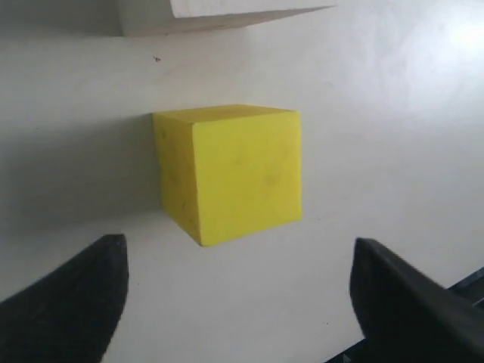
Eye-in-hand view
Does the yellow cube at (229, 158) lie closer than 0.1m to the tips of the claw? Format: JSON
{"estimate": true}
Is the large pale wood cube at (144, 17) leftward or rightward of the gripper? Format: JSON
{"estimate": "left"}
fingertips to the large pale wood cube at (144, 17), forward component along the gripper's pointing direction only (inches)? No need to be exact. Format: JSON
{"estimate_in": 3}
